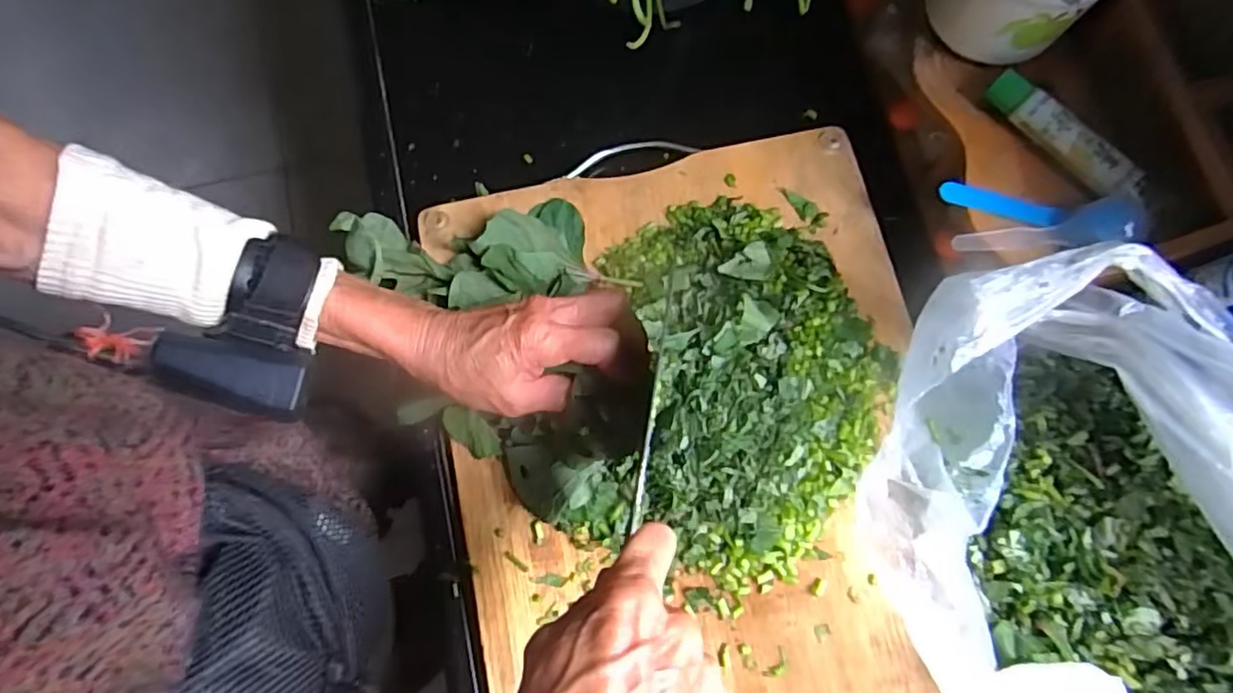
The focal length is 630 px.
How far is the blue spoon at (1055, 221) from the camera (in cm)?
39.0
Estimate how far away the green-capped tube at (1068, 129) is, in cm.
39.4
